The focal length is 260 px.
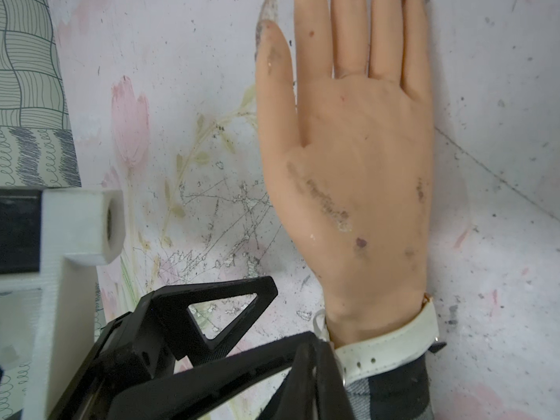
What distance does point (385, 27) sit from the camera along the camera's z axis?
0.120 meters

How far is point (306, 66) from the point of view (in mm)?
117

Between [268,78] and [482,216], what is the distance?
0.387 ft

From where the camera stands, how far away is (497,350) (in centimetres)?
12.5

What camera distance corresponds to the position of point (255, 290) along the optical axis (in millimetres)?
198

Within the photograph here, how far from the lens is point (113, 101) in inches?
15.34

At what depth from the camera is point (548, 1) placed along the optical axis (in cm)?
9.4

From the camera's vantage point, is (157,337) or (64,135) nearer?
(157,337)

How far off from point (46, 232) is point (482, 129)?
0.626 feet

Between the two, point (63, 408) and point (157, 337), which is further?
point (157, 337)

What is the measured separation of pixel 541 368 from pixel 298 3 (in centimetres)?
19.7

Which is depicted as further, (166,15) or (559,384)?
(166,15)

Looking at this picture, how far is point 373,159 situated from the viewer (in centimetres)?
11.3

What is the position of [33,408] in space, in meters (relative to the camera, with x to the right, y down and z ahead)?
(-0.089, 0.067, 0.108)

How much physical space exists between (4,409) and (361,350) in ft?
2.360

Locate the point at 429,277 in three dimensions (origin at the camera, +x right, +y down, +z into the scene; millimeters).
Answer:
(86, 36, 142)

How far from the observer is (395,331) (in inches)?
4.67

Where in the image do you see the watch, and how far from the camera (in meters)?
(390, 346), 0.118 meters

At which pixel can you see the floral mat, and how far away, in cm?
(549, 263), 10.6 cm
